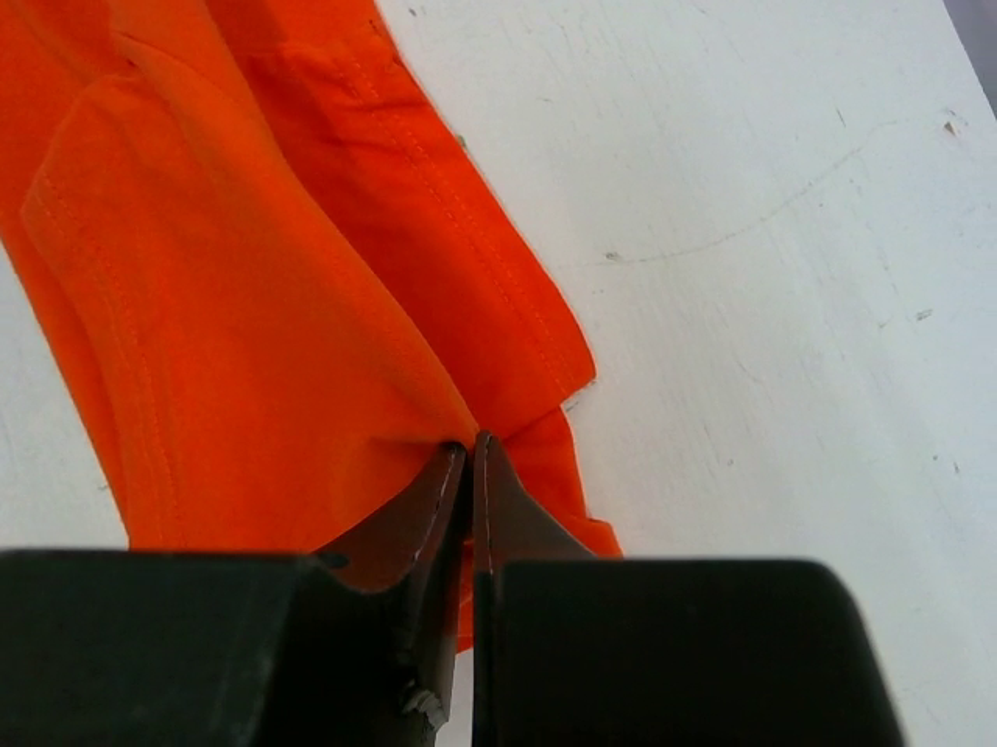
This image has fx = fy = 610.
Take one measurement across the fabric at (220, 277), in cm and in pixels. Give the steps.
True size ~ 18.5 cm
Opposite edges: (21, 277), (547, 277)
Apparent size = 547 - 21 = 526 px
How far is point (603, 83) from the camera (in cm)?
24.2
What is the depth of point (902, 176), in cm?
25.2
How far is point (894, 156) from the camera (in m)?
0.25
